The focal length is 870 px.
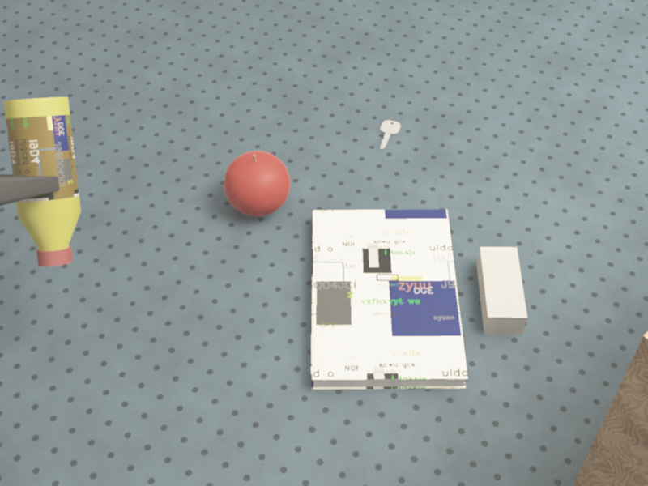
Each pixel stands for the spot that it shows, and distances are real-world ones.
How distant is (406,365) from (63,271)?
0.38 m

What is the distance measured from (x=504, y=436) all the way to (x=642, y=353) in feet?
1.07

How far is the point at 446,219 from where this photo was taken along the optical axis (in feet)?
3.12

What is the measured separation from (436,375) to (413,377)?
2.2 centimetres

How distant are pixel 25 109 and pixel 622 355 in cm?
60.2

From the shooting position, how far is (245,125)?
1082mm

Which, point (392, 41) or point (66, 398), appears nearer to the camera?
point (66, 398)

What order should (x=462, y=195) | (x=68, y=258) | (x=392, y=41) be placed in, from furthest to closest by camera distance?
(x=392, y=41), (x=462, y=195), (x=68, y=258)

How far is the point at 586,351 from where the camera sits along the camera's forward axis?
0.86 m

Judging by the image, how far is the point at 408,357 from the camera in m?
0.84

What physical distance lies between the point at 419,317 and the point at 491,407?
0.371 ft

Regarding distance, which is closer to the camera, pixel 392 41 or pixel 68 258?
pixel 68 258

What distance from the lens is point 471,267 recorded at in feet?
3.06

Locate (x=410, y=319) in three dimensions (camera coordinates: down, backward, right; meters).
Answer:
(0.076, -0.867, 0.086)

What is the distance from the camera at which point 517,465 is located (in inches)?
30.91

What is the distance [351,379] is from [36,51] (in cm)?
67.3

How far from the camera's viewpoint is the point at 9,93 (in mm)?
1127

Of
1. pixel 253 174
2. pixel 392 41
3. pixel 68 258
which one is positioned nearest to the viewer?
pixel 68 258

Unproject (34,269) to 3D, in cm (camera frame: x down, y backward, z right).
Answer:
(2.8, -93.9, -31.2)

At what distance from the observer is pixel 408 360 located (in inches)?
32.92

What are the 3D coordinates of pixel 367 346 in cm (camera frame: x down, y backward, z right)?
(10.0, -84.7, 4.2)

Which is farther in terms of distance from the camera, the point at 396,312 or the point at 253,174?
the point at 253,174

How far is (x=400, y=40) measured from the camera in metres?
1.19
